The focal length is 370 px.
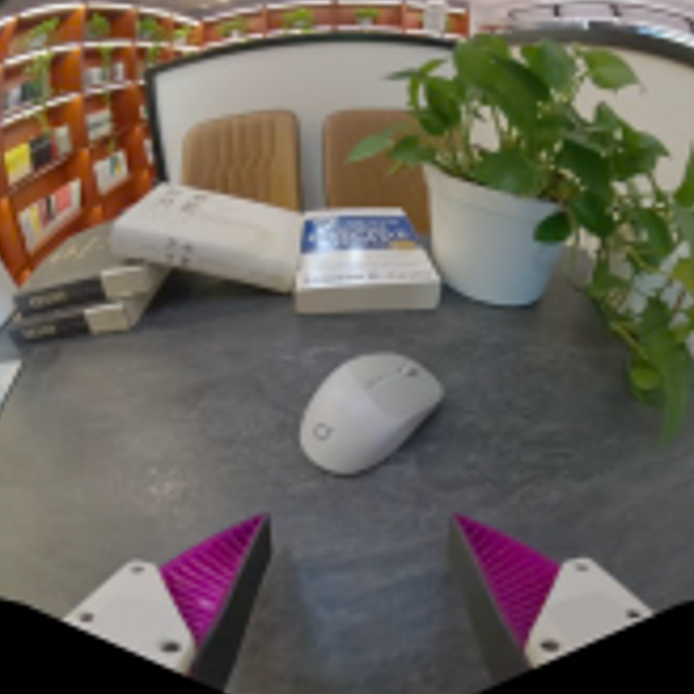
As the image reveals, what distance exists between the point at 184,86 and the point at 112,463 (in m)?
1.361

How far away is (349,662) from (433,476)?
5.12 inches

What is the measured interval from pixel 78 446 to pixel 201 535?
0.486 ft

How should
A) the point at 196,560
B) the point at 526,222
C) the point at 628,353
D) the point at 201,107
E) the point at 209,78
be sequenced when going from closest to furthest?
the point at 196,560 → the point at 526,222 → the point at 628,353 → the point at 209,78 → the point at 201,107

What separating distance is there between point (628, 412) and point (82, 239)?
695mm

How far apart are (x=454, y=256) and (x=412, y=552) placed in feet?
0.920

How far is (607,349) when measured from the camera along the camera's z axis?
32.0 centimetres

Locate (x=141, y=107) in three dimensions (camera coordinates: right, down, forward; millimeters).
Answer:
(-1687, -2022, 2188)

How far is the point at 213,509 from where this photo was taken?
0.208 m

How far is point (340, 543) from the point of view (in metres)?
0.192

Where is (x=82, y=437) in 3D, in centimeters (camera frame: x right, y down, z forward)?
(-22.6, 7.2, 24.8)

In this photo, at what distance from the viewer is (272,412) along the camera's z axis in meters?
0.270

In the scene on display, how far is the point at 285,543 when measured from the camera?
192 millimetres

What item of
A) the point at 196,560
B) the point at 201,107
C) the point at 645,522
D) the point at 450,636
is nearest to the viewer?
the point at 196,560

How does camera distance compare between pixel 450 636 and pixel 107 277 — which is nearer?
pixel 450 636

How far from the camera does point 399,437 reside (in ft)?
0.755

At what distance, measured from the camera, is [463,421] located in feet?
0.852

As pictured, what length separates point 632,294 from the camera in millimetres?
287

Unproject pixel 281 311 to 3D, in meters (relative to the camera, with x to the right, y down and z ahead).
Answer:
(-0.065, -0.037, 0.366)

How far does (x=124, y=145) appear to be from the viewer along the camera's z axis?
2.288 meters

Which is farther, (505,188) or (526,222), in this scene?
(526,222)

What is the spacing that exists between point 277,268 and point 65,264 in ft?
0.972
